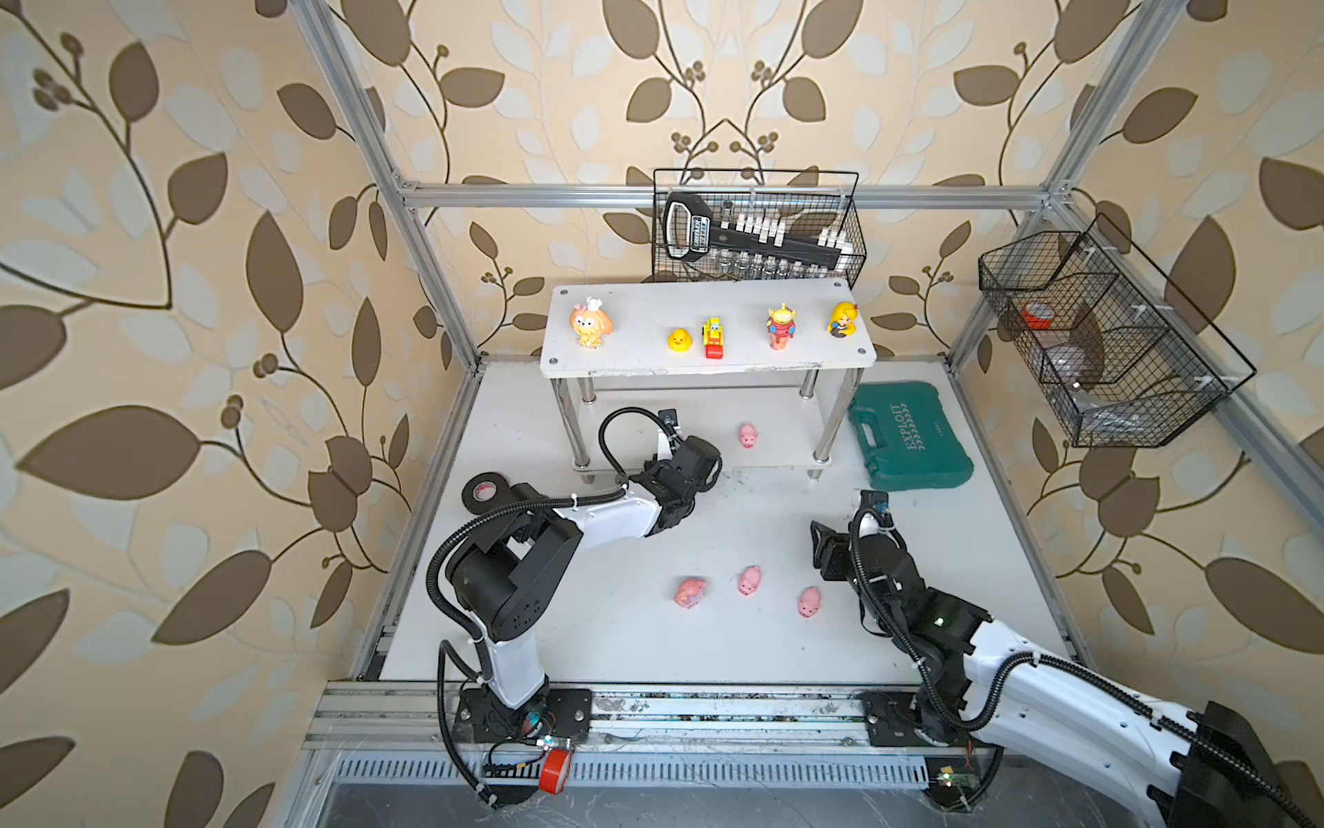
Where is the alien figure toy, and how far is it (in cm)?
(781, 325), 71.9 cm
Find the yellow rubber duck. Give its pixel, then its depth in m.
(680, 339), 0.739 m
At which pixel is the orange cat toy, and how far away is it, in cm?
(589, 324), 72.5 cm
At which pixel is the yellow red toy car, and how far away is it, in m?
(713, 330), 0.750 m
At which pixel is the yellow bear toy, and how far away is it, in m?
(843, 323), 0.760 m
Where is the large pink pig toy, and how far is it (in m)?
(691, 590), 0.828 m
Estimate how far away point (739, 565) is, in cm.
89.6
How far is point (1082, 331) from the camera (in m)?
0.823
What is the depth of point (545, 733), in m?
0.731
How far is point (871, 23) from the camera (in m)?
0.740
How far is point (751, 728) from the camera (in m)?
0.742
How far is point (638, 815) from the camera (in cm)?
68.0
